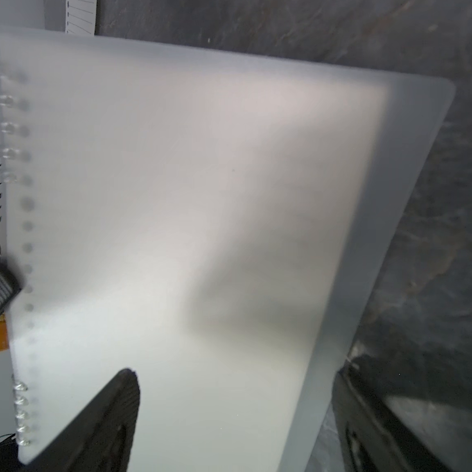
lateral offset of the frosted cover located at 192,219 from the gripper fingers?
=> Left by 1.7 centimeters.
With 5 centimeters more along my pointing direction, would I still be short of the frosted cover located at 192,219?
=> No.
How much up or down, in tool terms, separates the jaws' aim from the frosted cover located at 192,219?
=> Up by 4.5 centimeters.
